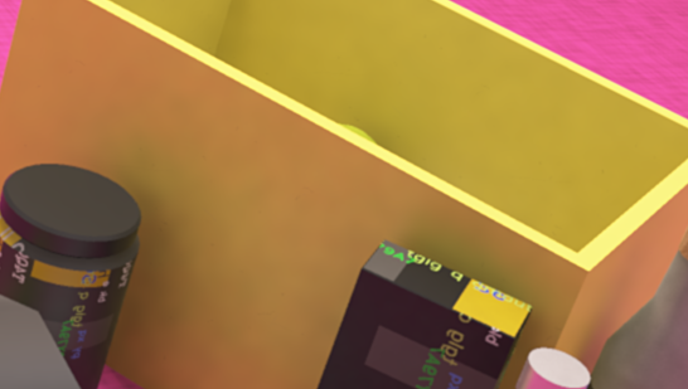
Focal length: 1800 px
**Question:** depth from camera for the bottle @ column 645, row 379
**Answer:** 103.1 centimetres

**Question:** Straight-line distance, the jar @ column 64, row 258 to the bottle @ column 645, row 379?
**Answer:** 33.6 centimetres

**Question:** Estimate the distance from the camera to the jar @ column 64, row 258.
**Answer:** 100.0 centimetres

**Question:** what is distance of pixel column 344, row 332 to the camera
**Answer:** 96.8 centimetres

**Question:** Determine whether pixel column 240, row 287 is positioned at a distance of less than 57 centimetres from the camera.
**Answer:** Nope

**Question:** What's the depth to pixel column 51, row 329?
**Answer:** 101.8 centimetres

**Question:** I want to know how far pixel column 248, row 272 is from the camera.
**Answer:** 105.6 centimetres

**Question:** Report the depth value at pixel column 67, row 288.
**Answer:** 100.6 centimetres

